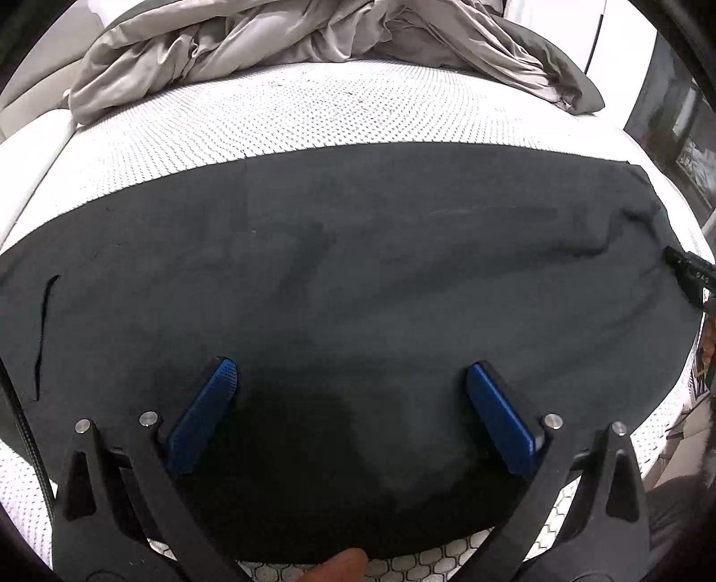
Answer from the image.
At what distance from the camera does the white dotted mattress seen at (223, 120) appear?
approx. 26.4 centimetres
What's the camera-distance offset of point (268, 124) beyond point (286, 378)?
approx. 13.9 centimetres
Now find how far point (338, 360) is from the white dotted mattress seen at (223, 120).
approx. 32.1 centimetres
